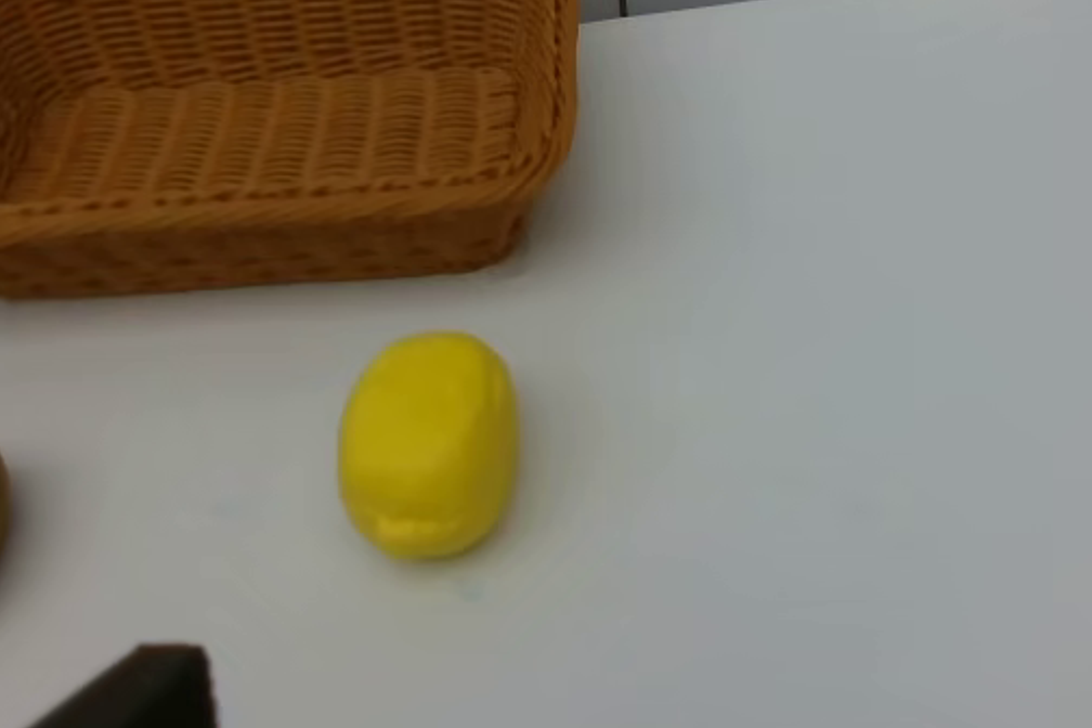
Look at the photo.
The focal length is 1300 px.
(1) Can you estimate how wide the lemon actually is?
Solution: Roughly 6 cm.
